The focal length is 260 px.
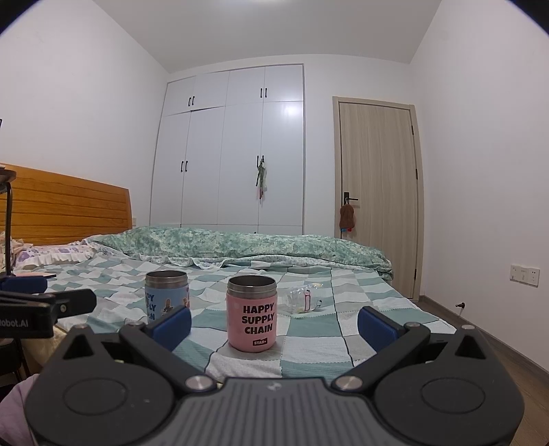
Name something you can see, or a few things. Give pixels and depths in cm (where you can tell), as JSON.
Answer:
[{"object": "clear plastic bottle", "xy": [303, 299]}, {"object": "rumpled green duvet", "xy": [240, 243], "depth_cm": 132.6}, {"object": "pink cup", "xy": [252, 314], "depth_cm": 36.1}, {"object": "wooden headboard", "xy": [65, 209], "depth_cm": 134.1}, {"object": "blue cup", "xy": [166, 295], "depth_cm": 37.8}]

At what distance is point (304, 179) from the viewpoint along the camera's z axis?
239.4cm

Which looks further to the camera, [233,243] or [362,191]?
[362,191]

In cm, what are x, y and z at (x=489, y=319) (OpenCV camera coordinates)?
(132.9, 45.4, 115.0)

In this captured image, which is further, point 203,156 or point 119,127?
point 203,156

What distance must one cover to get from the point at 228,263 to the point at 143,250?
1.909 feet

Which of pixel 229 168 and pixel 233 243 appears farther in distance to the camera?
pixel 229 168

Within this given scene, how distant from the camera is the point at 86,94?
54.70 inches

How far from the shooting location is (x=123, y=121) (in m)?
1.966

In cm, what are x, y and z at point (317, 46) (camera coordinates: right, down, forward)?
(43.5, -223.8, 215.7)

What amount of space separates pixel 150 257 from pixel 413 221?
7.483 feet

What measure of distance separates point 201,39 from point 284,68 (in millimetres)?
1004

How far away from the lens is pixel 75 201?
1446mm

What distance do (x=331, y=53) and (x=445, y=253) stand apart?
245.0 cm

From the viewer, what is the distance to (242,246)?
1.299 m

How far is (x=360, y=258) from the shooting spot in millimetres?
1201

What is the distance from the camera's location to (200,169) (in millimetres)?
2530

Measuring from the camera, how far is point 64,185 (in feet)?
4.314
